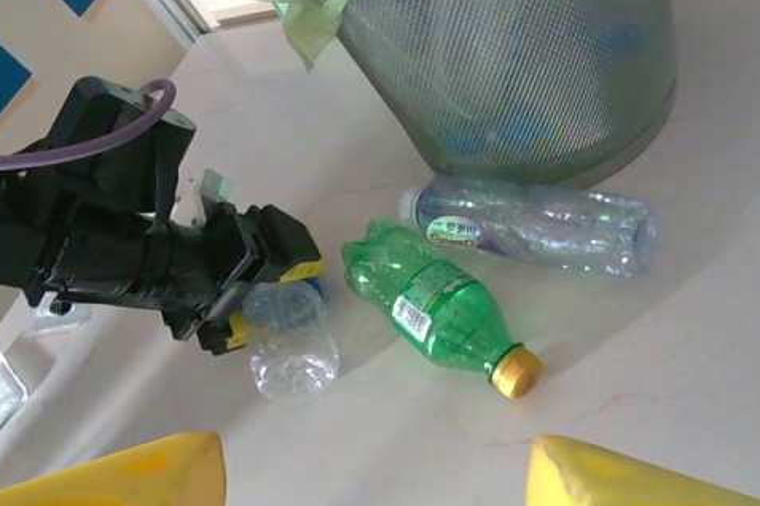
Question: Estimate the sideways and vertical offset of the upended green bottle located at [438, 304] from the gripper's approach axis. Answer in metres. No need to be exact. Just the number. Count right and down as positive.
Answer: [+0.04, +0.14]

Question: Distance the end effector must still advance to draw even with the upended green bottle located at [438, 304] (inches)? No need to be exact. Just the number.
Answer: 10

